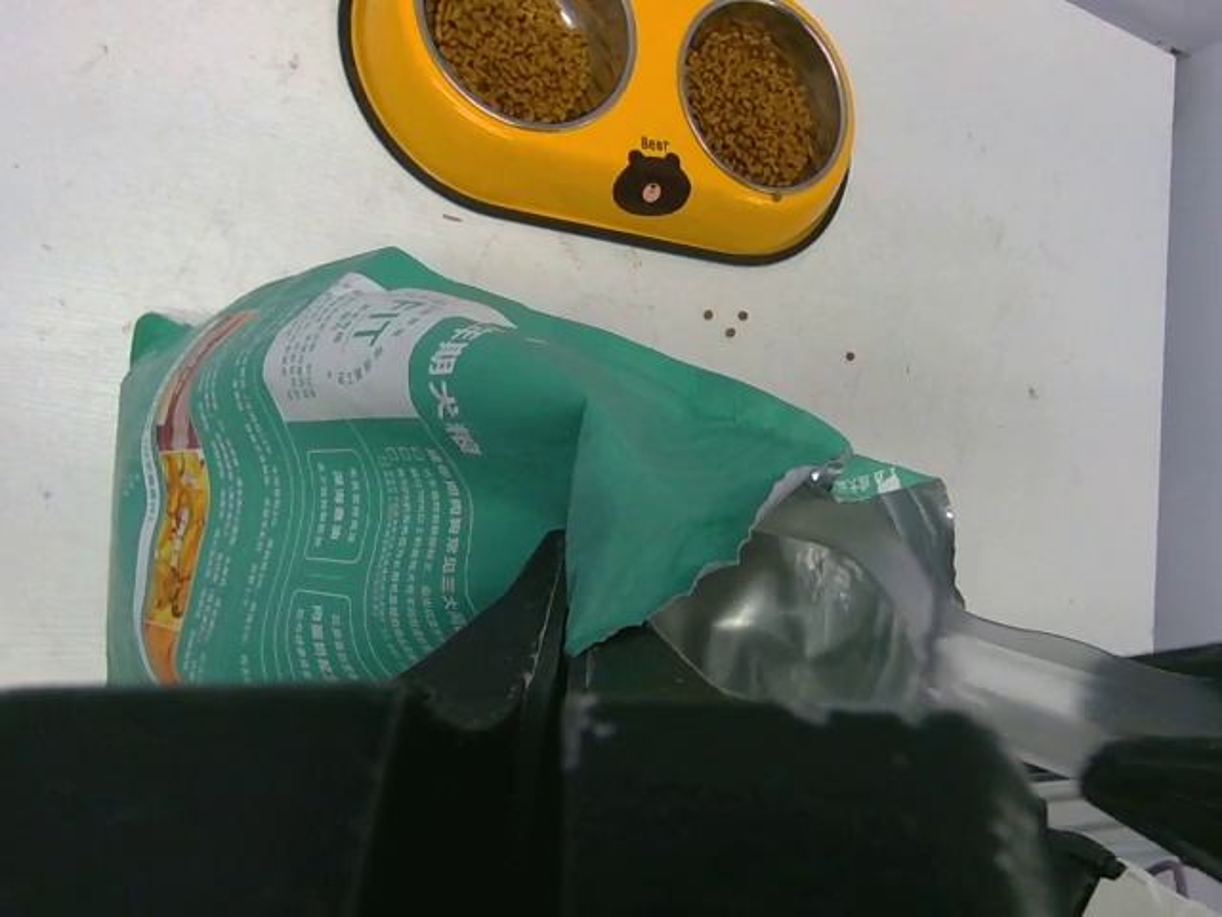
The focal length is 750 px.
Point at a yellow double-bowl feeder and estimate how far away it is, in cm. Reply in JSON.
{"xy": [676, 125], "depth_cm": 48.8}
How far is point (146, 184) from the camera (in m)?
0.41
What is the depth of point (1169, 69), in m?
0.76
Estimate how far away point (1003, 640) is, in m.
0.16
